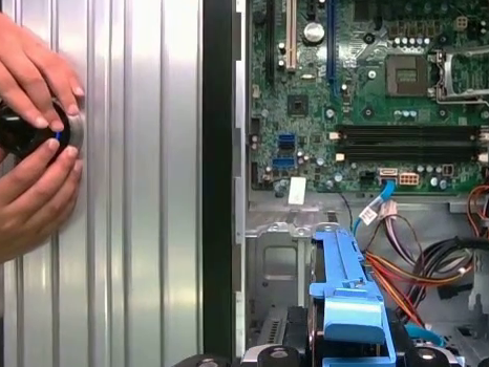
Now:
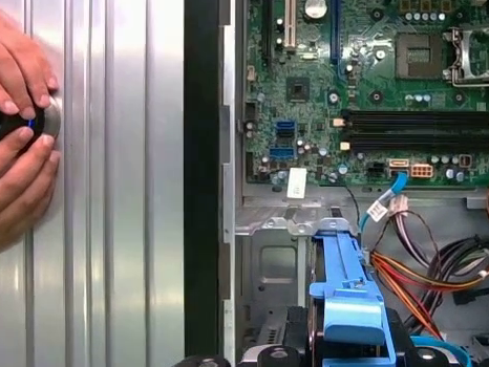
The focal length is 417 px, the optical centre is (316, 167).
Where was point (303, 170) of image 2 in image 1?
[303, 179]
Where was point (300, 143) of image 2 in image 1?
[300, 154]
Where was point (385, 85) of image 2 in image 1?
[376, 102]
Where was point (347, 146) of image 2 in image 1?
[342, 157]
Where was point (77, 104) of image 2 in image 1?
[98, 118]
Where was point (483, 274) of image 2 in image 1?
[462, 271]
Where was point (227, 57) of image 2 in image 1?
[238, 87]
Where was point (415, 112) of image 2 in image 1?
[402, 126]
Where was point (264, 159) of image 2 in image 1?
[268, 169]
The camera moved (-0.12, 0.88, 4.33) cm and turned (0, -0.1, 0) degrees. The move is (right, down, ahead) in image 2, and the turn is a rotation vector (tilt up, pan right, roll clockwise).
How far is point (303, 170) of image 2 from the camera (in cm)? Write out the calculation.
In image 1: (303, 179)
Lens distortion: small
With the camera's turn undone = (303, 179) rotated by (0, 0.1, 0) degrees = (304, 179)
Shift in y = 179 - 170 = 9 px, too small to triangulate
Depth ≈ 32.3 cm
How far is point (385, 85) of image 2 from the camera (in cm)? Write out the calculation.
In image 1: (376, 102)
Lens distortion: small
With the camera's turn undone = (376, 102) rotated by (0, 0.1, 0) degrees = (377, 102)
Shift in y = 102 - 85 = 17 px
Pixels from centre = 102 - 167 = -65 px
Depth = (focal length * move down - pixels from centre * move ahead) / shift = (417 * 0.88 - (-65) * 4.33) / 17 = (366.96 - (-281.45)) / 17 = 648.41 / 17 = 38.1 cm
